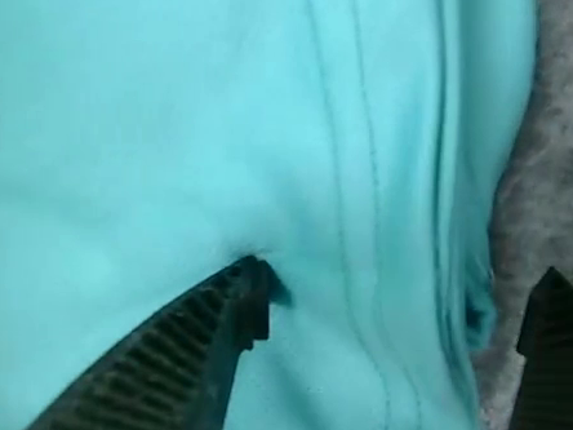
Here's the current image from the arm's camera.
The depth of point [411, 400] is 0.13 metres.
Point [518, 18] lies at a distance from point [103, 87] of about 0.09 metres.
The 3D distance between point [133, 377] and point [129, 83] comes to 0.06 metres.
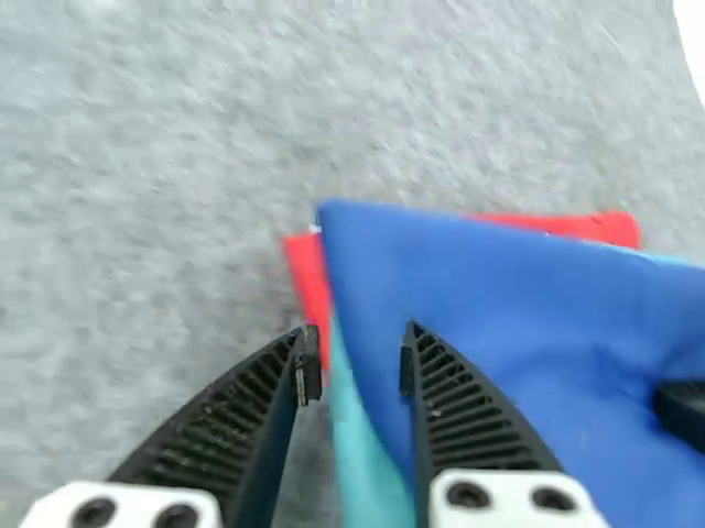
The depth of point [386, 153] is 0.23 metres.
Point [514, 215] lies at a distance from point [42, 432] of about 0.21 metres.
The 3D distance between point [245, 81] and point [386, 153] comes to 0.07 metres.
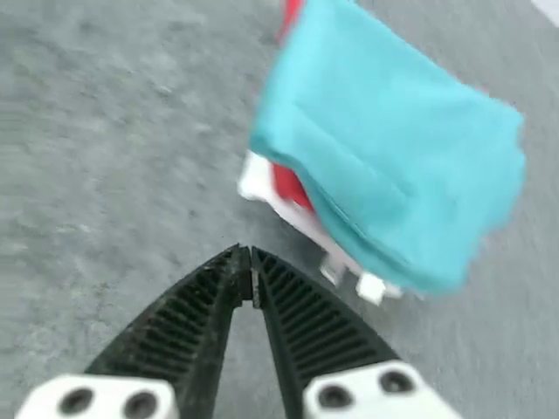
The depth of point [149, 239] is 0.22 metres.
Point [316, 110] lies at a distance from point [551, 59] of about 0.37 metres.
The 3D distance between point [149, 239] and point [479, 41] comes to 0.35 metres.
